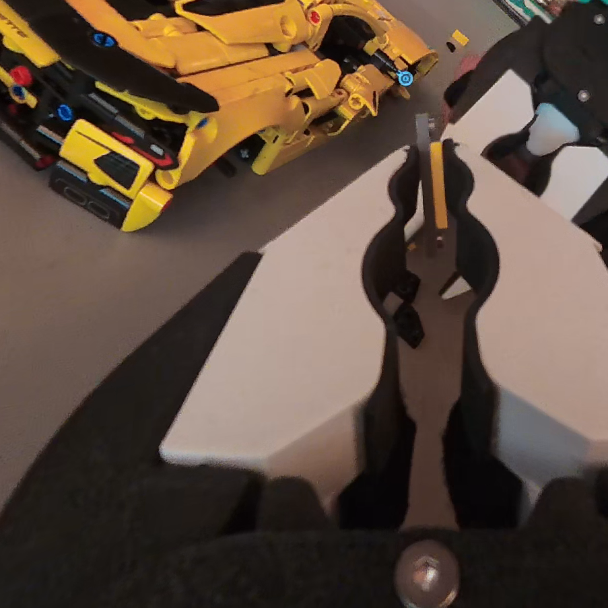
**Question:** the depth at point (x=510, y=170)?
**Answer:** Approx. 27.7 cm.

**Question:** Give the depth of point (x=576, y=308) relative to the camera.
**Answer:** Approx. 7.8 cm.

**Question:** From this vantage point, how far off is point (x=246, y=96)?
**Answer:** Approx. 18.9 cm.

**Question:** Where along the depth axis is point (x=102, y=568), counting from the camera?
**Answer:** Approx. 6.6 cm.

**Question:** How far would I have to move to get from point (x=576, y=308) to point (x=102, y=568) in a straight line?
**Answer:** Approx. 6.5 cm.

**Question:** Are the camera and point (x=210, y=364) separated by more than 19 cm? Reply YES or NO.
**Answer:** NO.

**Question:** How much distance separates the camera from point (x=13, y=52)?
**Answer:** Approx. 17.2 cm.

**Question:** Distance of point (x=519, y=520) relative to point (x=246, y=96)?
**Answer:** Approx. 17.2 cm.

